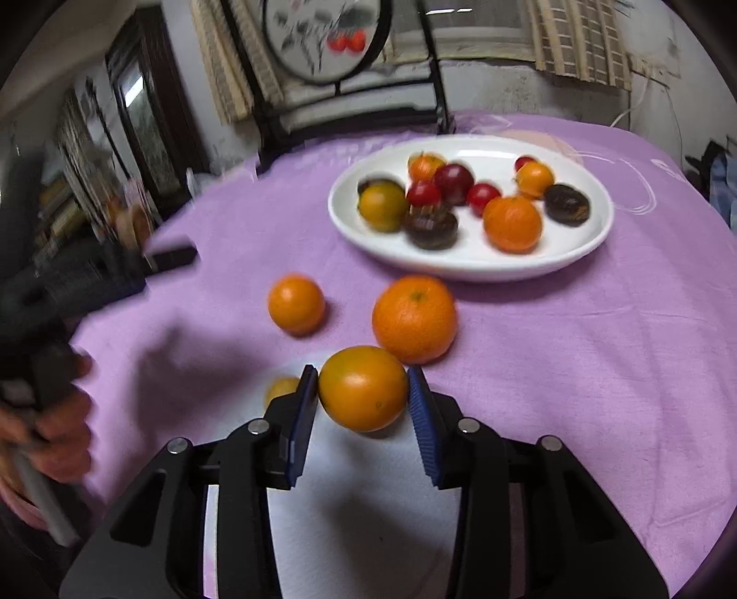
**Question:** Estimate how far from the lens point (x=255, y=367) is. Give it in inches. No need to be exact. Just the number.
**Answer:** 7

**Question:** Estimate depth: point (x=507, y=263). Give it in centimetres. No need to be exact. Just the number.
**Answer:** 13

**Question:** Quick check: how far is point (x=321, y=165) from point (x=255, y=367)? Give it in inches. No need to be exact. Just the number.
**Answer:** 13

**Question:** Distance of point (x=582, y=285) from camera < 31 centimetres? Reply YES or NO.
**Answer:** YES.

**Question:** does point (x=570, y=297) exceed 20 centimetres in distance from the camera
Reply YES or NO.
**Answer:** NO.

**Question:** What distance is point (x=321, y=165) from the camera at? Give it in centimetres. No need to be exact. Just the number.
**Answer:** 39

